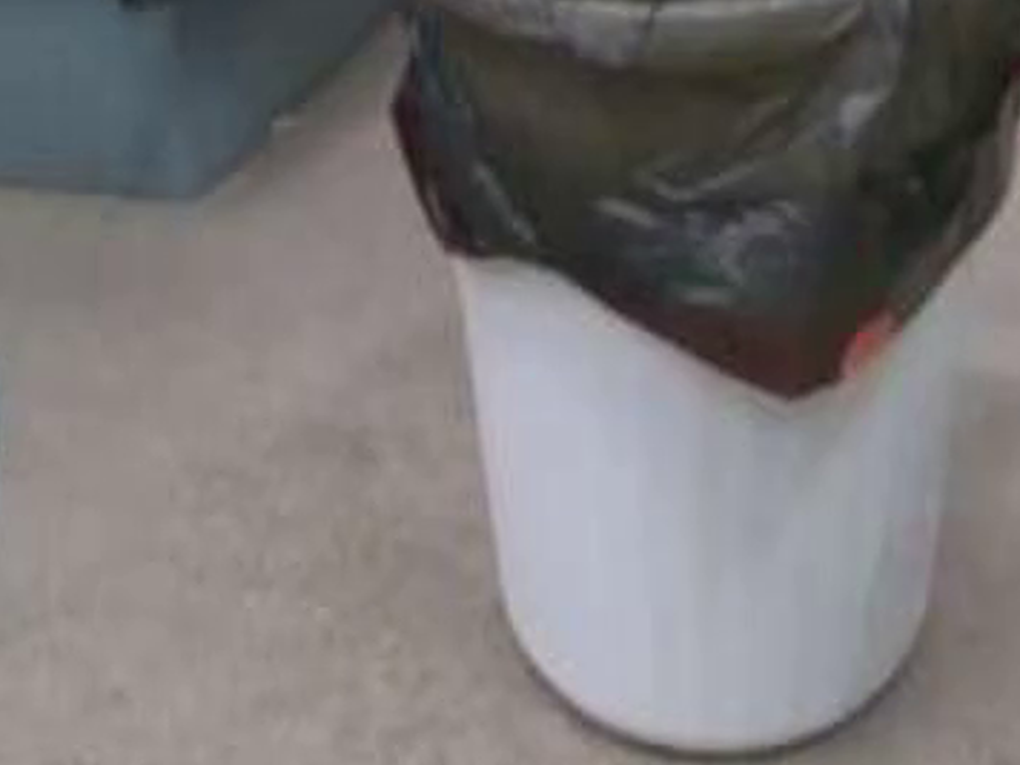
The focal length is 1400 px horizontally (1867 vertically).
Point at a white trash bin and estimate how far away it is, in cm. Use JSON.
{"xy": [717, 545], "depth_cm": 54.6}
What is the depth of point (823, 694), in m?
0.596
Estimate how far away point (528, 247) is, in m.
0.504
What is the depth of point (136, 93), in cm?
111.5
